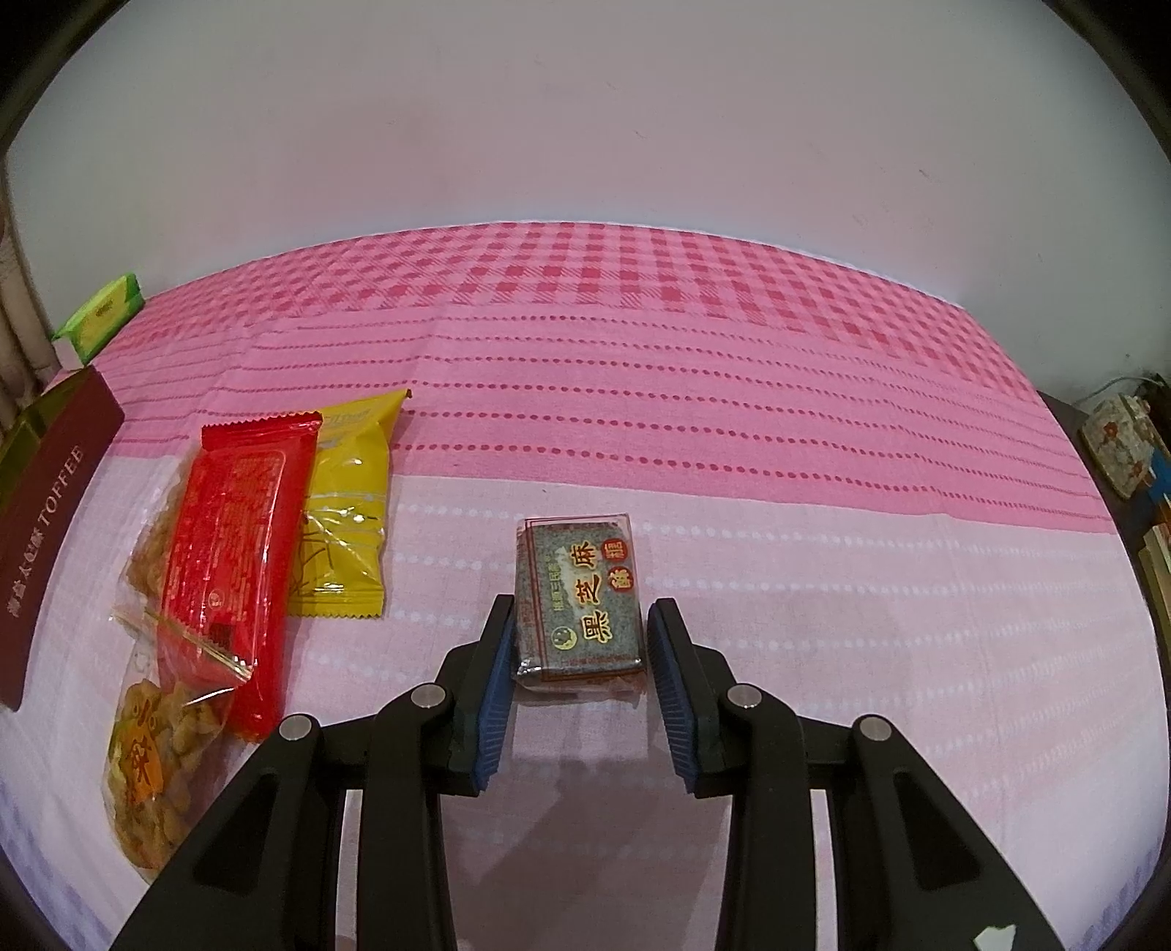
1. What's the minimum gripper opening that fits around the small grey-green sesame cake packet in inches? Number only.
1.2
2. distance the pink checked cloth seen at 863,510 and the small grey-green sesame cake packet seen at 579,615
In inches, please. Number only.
5.0
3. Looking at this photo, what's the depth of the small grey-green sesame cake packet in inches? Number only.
4.2
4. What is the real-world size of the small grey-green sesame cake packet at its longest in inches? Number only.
1.8
